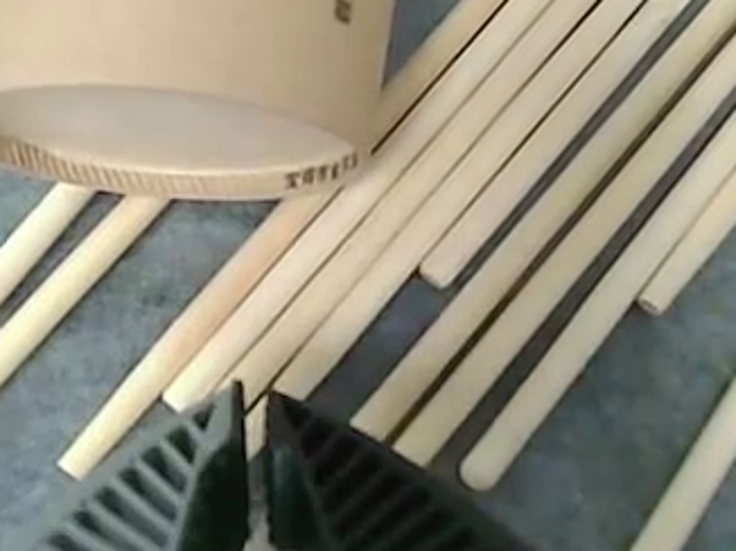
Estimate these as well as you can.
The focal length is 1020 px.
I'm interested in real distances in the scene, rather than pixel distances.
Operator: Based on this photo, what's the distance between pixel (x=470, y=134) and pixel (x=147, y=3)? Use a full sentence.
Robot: The real-world distance between pixel (x=470, y=134) and pixel (x=147, y=3) is approximately 7 cm.
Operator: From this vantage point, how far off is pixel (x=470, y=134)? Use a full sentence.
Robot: Pixel (x=470, y=134) lies at roughly 16 cm from the camera.
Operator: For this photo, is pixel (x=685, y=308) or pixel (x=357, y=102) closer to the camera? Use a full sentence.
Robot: Between pixel (x=685, y=308) and pixel (x=357, y=102), the one that comes first in depth is pixel (x=357, y=102).
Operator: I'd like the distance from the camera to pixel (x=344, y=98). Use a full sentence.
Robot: Pixel (x=344, y=98) lies at roughly 12 cm from the camera.
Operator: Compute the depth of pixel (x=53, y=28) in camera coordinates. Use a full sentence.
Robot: From where the picture was taken, pixel (x=53, y=28) is about 11 cm away.
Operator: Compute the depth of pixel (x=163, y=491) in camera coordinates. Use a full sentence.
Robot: As far as I can tell, pixel (x=163, y=491) is 11 cm from the camera.
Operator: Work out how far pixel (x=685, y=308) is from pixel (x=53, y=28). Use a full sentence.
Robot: Taking depth into account, pixel (x=685, y=308) and pixel (x=53, y=28) are 10 cm apart.
